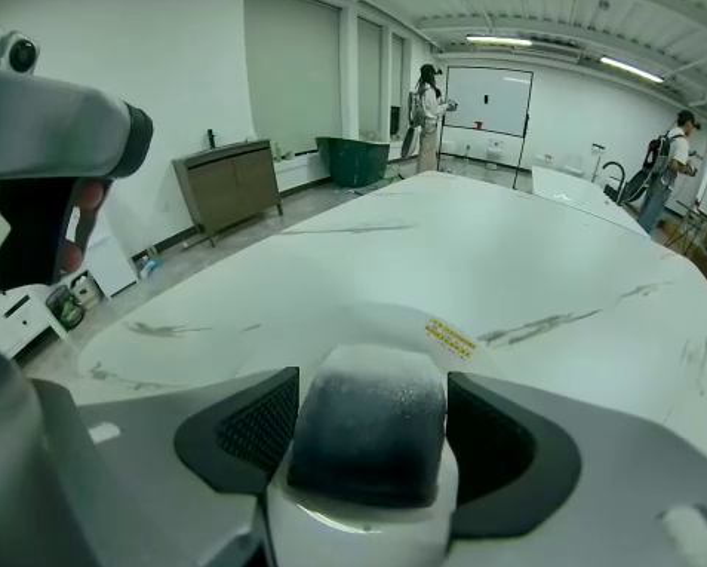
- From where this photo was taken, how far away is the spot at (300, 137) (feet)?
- 8.3 ft.
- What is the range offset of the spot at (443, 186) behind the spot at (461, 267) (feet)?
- 0.6 ft.
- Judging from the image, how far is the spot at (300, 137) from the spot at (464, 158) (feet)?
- 11.1 ft.
